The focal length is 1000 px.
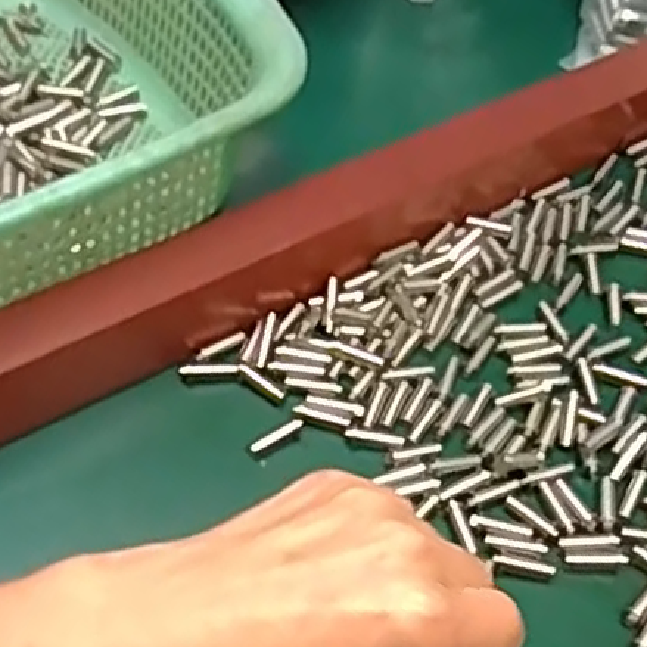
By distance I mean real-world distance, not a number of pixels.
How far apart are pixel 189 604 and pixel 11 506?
119mm

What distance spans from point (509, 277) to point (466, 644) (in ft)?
0.606

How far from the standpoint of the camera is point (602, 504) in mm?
344

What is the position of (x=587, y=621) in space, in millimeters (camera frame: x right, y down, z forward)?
(87, 98, 320)

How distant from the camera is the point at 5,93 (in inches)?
17.23

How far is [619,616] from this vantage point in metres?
0.321

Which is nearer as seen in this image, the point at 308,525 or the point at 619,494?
the point at 308,525

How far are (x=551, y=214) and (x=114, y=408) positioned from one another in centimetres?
20.1

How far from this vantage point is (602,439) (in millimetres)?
359

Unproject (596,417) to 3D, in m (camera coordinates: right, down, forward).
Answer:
(0.100, 0.035, 0.364)

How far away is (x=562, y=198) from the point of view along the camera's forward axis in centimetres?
43.7

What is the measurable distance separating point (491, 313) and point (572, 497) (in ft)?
0.280

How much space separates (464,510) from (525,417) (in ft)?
0.153

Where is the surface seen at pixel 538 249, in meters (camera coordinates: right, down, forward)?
(0.089, -0.030, 0.419)

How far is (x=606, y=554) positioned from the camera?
0.331m

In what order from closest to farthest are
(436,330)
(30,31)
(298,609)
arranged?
(298,609)
(436,330)
(30,31)

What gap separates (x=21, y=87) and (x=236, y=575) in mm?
268

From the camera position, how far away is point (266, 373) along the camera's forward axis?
1.227 feet

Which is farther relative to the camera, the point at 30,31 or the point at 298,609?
the point at 30,31

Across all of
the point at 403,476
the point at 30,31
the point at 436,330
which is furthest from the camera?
the point at 30,31

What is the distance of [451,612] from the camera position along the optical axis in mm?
252

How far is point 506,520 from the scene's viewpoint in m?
0.339
